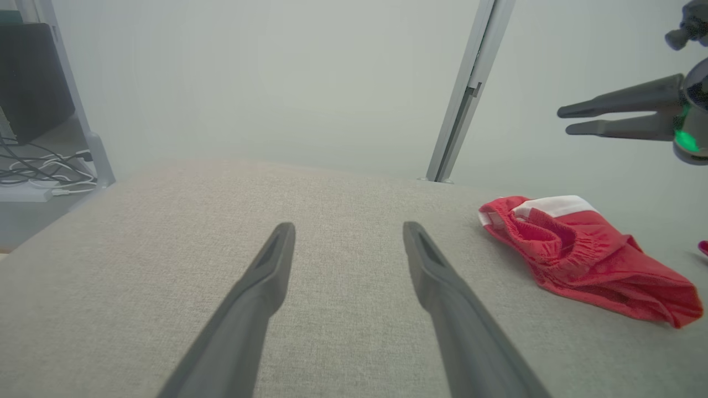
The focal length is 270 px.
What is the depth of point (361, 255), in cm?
26.6
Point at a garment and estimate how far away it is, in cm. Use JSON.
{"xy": [586, 260], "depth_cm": 23.0}
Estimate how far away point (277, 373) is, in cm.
17.0
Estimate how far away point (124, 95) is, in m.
0.70
